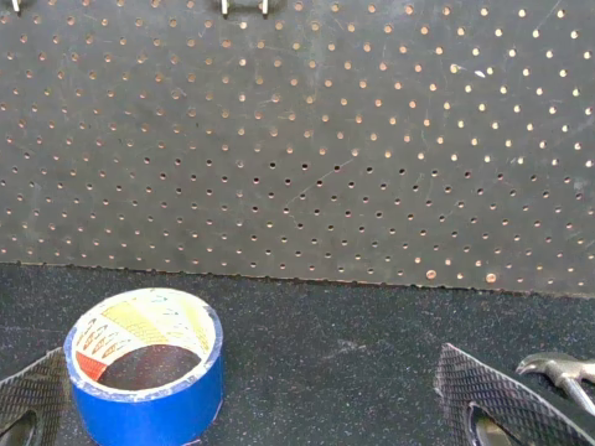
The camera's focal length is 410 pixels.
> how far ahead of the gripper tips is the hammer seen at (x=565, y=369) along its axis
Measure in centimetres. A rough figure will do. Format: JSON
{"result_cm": 12}
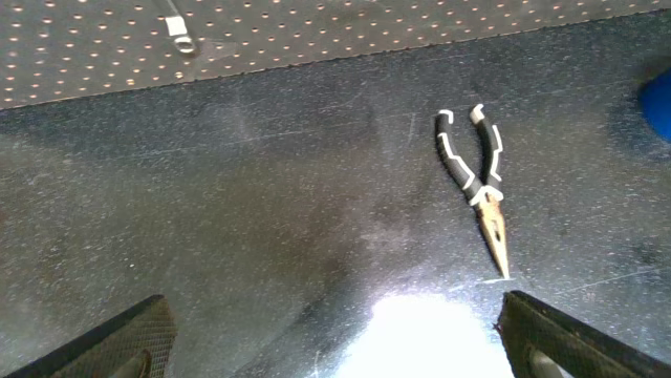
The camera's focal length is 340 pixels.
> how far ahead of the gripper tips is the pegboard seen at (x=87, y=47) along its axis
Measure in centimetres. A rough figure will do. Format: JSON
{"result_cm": 26}
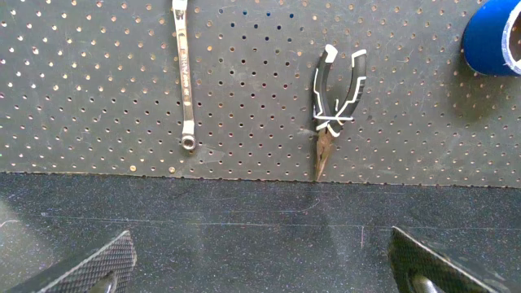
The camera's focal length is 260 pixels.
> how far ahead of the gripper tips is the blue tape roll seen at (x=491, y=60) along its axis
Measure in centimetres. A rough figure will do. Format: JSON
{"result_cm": 23}
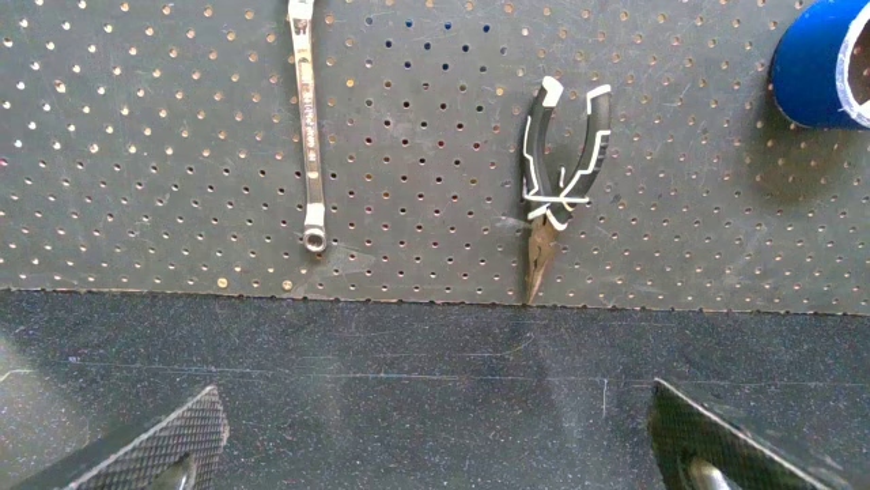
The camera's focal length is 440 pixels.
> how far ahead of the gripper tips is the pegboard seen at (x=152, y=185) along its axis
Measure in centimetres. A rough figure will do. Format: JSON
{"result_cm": 23}
